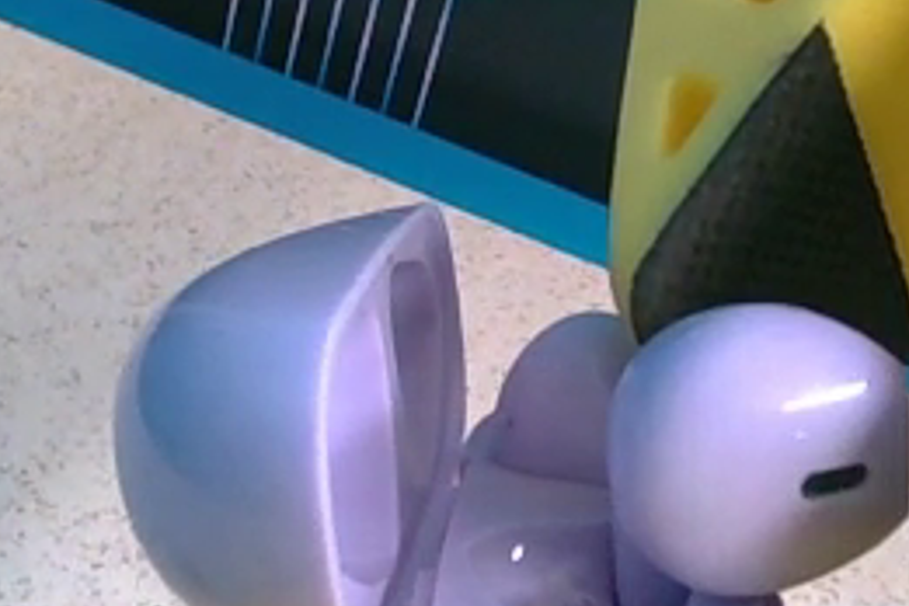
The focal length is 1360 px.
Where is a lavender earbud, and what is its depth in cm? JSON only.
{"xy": [760, 416], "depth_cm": 7.2}
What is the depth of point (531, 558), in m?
0.08
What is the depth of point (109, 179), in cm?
58.3
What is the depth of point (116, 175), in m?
0.59
